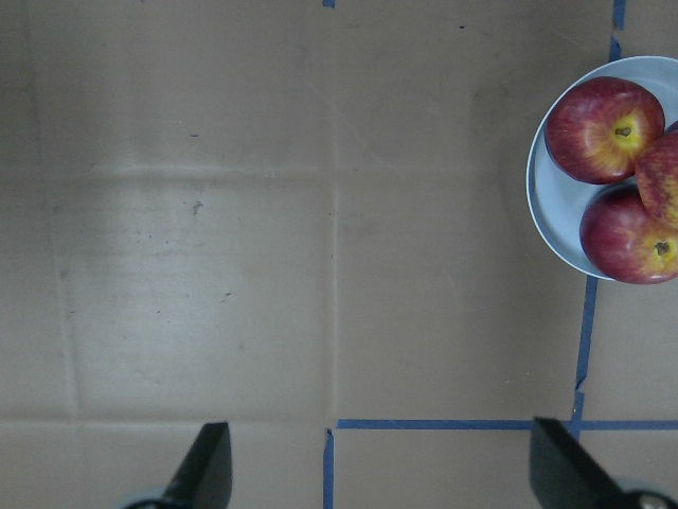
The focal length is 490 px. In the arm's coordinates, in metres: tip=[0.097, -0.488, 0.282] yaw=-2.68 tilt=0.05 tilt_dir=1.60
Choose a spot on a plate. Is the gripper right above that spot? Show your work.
Plate: pixel (551, 202)
Spot straight below the gripper: (362, 276)
Error right in the picture ≈ 0.163 m
Error up in the picture ≈ 0.064 m
Picture right, in the arm's axes = (cos(yaw), sin(yaw)) = (cos(-2.68), sin(-2.68)) = (-0.895, -0.445)
Picture up, in the arm's axes = (-sin(yaw), cos(yaw)) = (0.445, -0.895)
Move = error right · picture right + error up · picture up = 0.163 · (-0.895, -0.445) + 0.064 · (0.445, -0.895) = (-0.117, -0.130) m
New position = tip + move = (0.097, -0.488) + (-0.117, -0.130) = (-0.020, -0.618) m
Distance to move = √((-0.117)² + (-0.130)²) = 0.175 m
Lined up (within 0.02 m)? 0.175 ≥ 0.02, so no
